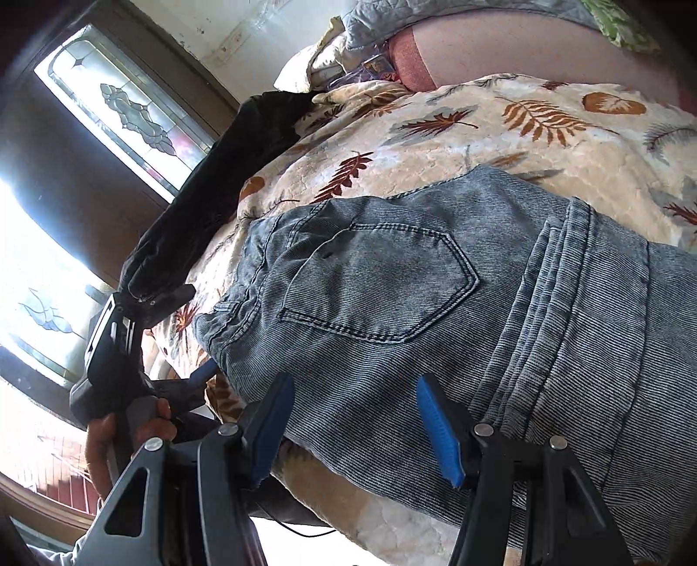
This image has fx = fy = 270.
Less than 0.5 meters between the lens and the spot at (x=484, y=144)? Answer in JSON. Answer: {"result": true}
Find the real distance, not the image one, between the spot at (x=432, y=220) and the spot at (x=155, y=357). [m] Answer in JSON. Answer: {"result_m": 1.213}
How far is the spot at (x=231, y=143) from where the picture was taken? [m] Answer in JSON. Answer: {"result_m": 0.468}
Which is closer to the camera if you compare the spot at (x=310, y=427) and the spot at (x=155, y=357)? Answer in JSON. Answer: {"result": "spot at (x=310, y=427)"}
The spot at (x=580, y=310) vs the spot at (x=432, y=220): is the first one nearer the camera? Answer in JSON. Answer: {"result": true}
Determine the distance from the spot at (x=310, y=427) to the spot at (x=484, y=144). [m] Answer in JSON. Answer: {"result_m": 0.322}
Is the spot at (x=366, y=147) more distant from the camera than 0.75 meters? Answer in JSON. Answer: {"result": false}
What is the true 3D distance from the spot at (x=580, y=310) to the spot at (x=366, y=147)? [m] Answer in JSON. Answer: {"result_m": 0.377}
